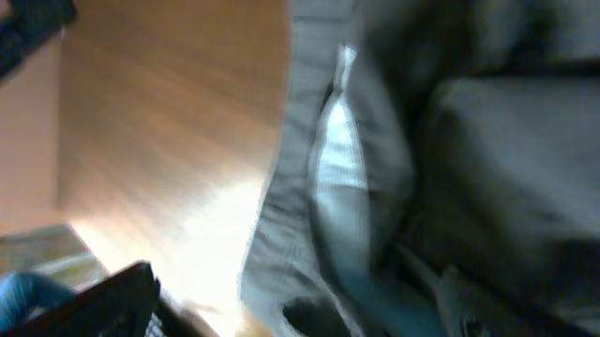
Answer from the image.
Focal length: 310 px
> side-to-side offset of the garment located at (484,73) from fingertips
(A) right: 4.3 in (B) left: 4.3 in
A
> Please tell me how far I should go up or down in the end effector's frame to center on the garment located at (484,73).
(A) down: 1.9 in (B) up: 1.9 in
B
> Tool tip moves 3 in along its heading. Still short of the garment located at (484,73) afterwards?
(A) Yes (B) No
A
